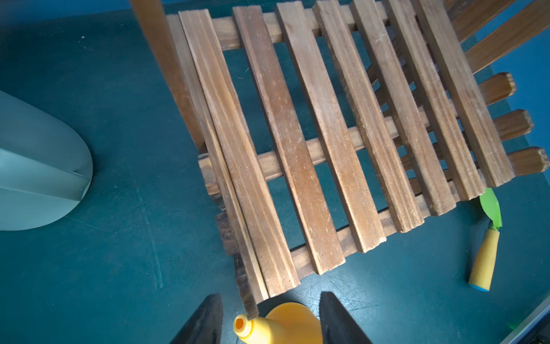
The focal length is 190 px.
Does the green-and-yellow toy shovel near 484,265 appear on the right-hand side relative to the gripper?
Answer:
yes
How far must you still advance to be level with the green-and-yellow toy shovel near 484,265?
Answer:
172 millimetres
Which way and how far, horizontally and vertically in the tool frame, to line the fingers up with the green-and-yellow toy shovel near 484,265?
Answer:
right by 368 millimetres, then down by 183 millimetres
